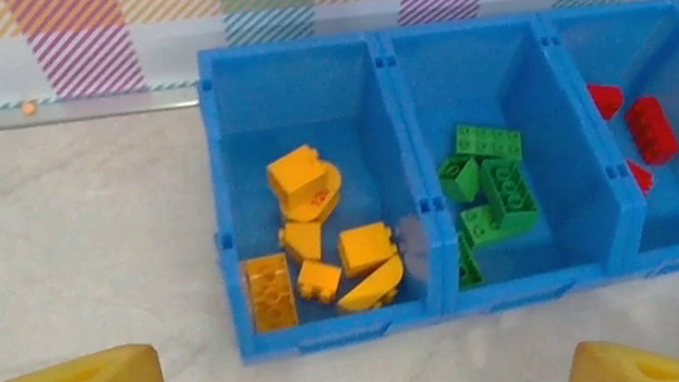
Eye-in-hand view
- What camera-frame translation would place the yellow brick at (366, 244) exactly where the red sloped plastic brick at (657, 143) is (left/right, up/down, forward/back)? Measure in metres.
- right 0.288m, up 0.086m and forward 0.086m
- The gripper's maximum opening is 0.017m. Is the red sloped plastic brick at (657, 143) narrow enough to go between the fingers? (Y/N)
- N
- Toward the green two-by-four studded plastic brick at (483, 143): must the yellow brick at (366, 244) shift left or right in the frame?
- right
